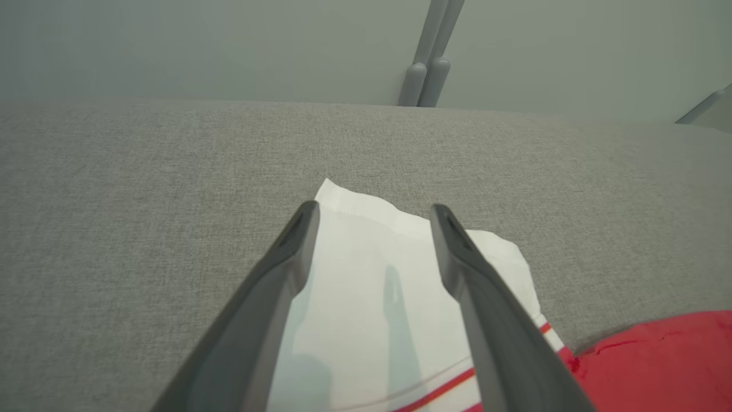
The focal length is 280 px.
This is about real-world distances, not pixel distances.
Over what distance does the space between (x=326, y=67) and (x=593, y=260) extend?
0.459 metres

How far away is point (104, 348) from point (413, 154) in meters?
0.203

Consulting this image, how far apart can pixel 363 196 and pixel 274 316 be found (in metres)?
0.116

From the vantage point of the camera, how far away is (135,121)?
0.193 metres

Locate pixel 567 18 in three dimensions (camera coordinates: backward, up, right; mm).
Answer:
(-507, 336, 377)

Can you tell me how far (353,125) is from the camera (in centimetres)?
22.2

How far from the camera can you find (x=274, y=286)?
0.071 m

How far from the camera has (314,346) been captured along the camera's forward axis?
5.03 inches

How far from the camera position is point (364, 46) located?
467 millimetres

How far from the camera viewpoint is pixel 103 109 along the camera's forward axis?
0.647 feet

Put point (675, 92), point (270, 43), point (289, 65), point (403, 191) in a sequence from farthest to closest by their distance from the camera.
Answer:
point (675, 92)
point (289, 65)
point (270, 43)
point (403, 191)

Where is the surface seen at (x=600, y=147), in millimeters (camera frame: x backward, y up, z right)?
(-259, 46, 222)

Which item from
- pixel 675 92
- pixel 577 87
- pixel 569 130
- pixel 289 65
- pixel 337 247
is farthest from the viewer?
pixel 675 92

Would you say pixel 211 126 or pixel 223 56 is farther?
pixel 223 56

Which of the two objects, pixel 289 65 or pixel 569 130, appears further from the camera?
pixel 289 65

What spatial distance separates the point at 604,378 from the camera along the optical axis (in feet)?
0.437

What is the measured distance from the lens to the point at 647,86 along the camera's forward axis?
713mm

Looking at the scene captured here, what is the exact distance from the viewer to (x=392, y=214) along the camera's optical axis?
17.2 cm

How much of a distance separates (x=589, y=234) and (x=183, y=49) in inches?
21.26

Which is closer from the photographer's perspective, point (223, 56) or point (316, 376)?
point (316, 376)

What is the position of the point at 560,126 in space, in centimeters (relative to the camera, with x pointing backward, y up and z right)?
(-27.2, 7.0, 19.1)

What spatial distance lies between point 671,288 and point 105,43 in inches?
26.28

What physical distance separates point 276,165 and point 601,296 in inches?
8.55
